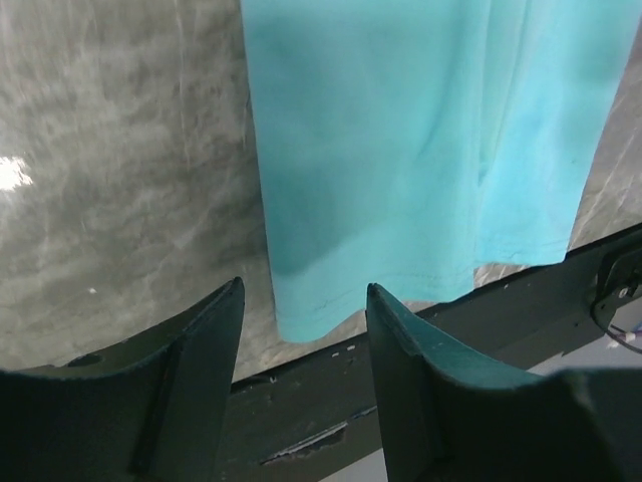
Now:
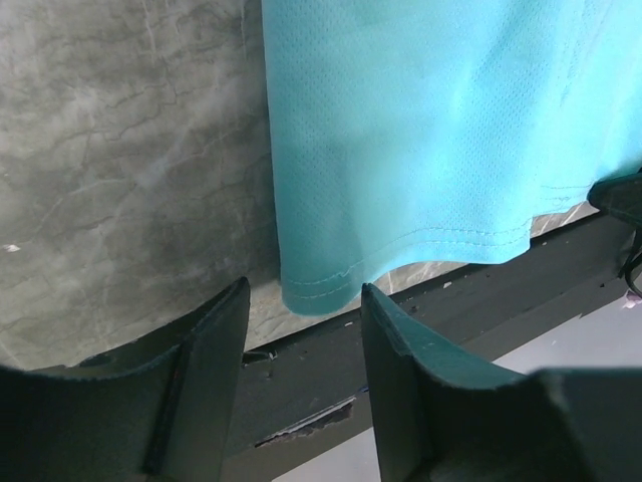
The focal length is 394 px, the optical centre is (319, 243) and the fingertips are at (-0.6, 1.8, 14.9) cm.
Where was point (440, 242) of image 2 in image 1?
[402, 285]
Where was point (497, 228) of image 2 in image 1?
[442, 273]
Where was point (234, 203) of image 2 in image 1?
[239, 258]
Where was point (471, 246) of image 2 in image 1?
[426, 288]
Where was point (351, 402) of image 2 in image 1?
[344, 427]
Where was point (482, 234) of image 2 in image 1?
[431, 278]
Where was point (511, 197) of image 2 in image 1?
[449, 249]
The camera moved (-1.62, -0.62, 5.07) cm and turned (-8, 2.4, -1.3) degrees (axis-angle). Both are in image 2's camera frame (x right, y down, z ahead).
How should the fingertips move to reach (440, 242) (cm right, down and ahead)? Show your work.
In image 1: (402, 285)
Lens distortion: small
Without the rotation = (402, 285) rotated by (8, -2.4, 1.3) degrees = (384, 231)
Parallax in x = 384 - 440 = -56 px
Pixels from centre = 384 - 319 = 65 px
Depth = (focal length * move right - pixels from centre * move ahead) / parallax = (394 * (-1.62) - 65 * 5.07) / (-56) = (-638.28 - 329.55) / (-56) = -967.83 / (-56) = 17.3 cm
Right of the camera = (x - centre x) * depth / focal length = (440 - 319) * 17.3 / 394 = 5.3 cm
Down from the camera = (y - centre y) * depth / focal length = (242 - 243) * 17.3 / 394 = 0.0 cm
Offset = (right, down, depth) - fingertips = (5.3, 0.0, 17.3) - (-0.6, 1.8, 14.9) = (5.9, -1.8, 2.4) cm
Would closing now pinch that exact spot? no
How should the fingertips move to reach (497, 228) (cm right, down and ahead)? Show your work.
In image 1: (442, 273)
Lens distortion: small
Without the rotation = (442, 273) rotated by (8, -2.4, 1.3) degrees = (424, 220)
Parallax in x = 424 - 497 = -73 px
Pixels from centre = 424 - 319 = 105 px
Depth = (focal length * move right - pixels from centre * move ahead) / parallax = (394 * (-1.62) - 105 * 5.07) / (-73) = (-638.28 - 532.35) / (-73) = -1170.63 / (-73) = 16.0 cm
Right of the camera = (x - centre x) * depth / focal length = (497 - 319) * 16.0 / 394 = 7.2 cm
Down from the camera = (y - centre y) * depth / focal length = (228 - 243) * 16.0 / 394 = -0.6 cm
Offset = (right, down, depth) - fingertips = (7.2, -0.6, 16.0) - (-0.6, 1.8, 14.9) = (7.8, -2.4, 1.1) cm
Would closing now pinch that exact spot? no
